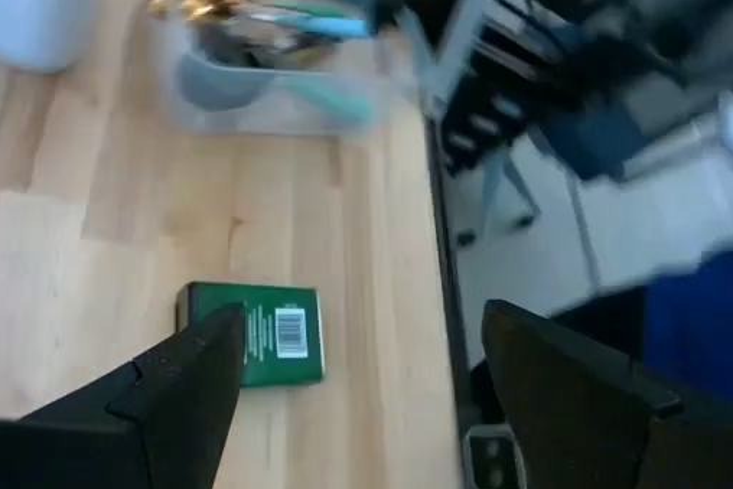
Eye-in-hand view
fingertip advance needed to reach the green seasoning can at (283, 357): 13.3 centimeters
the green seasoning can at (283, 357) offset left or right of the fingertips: 3.4 centimeters left
